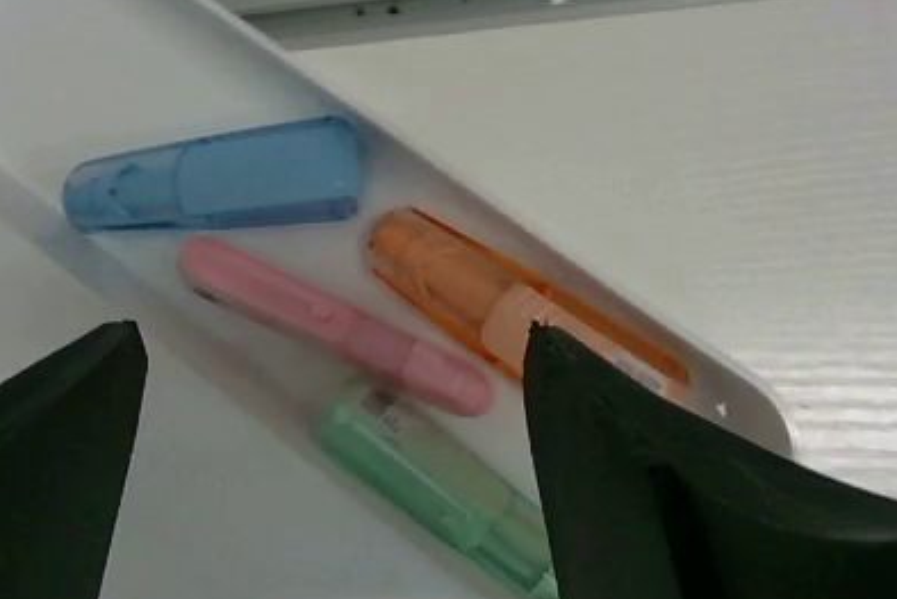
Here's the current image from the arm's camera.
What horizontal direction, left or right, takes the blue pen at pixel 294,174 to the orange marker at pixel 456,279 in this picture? Right
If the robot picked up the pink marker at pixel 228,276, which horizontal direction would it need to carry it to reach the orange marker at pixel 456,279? Right
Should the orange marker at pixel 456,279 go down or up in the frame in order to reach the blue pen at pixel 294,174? Up
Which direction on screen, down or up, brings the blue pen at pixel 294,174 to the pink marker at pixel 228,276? Down
